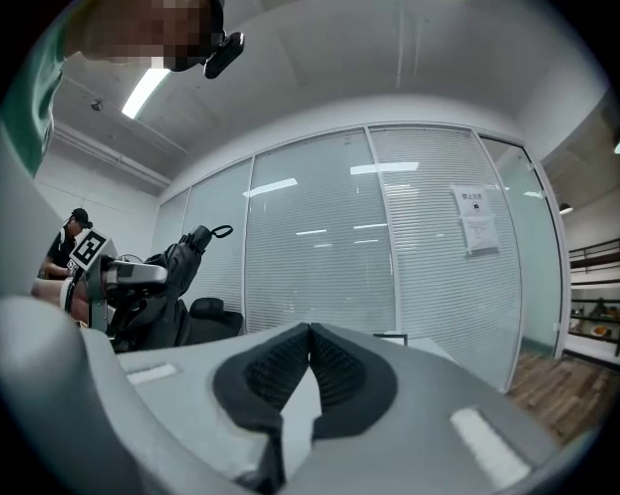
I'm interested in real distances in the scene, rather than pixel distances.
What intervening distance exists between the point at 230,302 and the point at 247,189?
1.019 meters

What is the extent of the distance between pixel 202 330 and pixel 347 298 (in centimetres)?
111.1

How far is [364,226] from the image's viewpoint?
94.5 cm

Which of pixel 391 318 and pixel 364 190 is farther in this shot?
pixel 364 190

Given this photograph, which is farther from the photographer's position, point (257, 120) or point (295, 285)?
point (257, 120)

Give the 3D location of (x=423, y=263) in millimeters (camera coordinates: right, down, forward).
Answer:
(700, 97, 800)

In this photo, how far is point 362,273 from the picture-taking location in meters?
0.897

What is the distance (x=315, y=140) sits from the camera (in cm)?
120.0

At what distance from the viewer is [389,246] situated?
0.878 m

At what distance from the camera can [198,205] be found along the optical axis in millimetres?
1518

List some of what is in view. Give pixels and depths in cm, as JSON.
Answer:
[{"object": "umbrella", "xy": [174, 270], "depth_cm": 17.6}]

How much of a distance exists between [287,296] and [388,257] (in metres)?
0.713

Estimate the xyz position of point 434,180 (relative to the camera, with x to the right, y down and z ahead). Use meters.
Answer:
(0.894, -0.488, 0.853)

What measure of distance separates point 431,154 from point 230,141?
2.202 meters

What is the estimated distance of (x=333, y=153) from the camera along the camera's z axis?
3.663 ft

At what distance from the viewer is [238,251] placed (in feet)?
3.944

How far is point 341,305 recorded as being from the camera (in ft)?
2.951

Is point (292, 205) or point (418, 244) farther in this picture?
point (292, 205)
